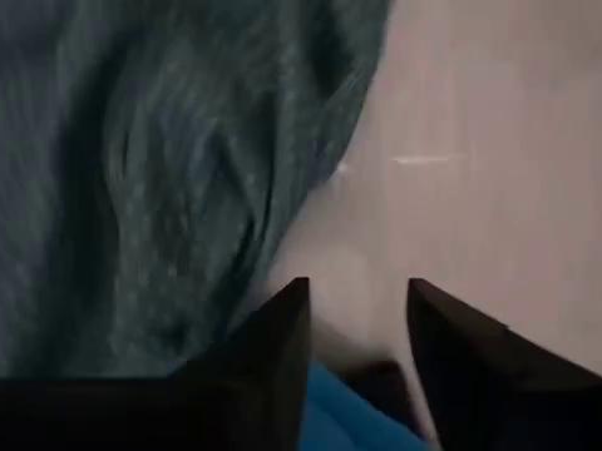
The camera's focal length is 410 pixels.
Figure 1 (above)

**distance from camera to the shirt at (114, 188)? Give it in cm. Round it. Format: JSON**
{"value_cm": 19}

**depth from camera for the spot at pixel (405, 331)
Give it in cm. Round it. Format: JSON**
{"value_cm": 21}

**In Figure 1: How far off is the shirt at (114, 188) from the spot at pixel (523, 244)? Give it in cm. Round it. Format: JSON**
{"value_cm": 21}

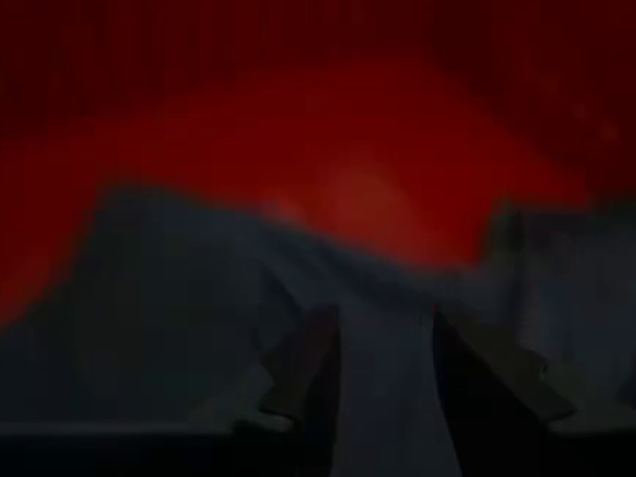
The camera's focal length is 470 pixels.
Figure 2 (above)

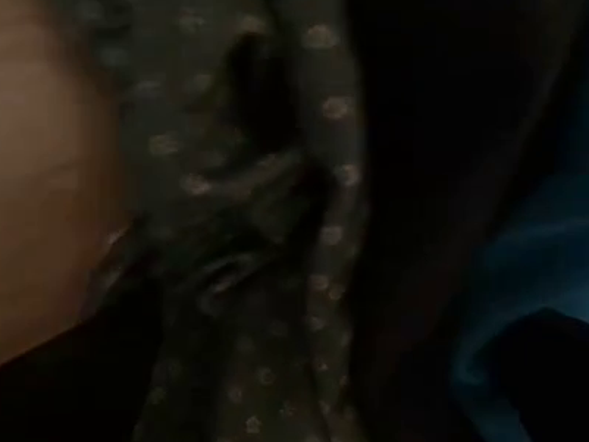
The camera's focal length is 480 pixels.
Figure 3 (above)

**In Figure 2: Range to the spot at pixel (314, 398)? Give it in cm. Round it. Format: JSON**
{"value_cm": 7}

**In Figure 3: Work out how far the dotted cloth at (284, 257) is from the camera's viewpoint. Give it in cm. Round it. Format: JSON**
{"value_cm": 10}

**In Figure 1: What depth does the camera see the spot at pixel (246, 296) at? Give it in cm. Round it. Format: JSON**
{"value_cm": 20}

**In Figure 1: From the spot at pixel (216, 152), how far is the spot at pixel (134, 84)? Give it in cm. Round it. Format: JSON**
{"value_cm": 5}

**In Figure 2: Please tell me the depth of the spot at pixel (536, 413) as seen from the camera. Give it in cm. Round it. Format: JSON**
{"value_cm": 6}

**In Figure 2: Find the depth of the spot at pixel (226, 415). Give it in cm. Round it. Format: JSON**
{"value_cm": 6}

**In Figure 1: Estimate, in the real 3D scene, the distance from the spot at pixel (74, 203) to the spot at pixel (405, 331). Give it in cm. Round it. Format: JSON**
{"value_cm": 18}

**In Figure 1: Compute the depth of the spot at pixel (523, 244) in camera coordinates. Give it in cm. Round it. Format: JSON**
{"value_cm": 21}

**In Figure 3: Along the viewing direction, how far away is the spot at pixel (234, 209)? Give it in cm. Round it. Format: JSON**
{"value_cm": 10}

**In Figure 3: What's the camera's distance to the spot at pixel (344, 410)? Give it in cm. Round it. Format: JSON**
{"value_cm": 10}

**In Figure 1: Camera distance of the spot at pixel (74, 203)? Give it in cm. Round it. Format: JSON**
{"value_cm": 19}

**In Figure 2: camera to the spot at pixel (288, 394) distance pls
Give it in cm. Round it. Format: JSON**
{"value_cm": 7}

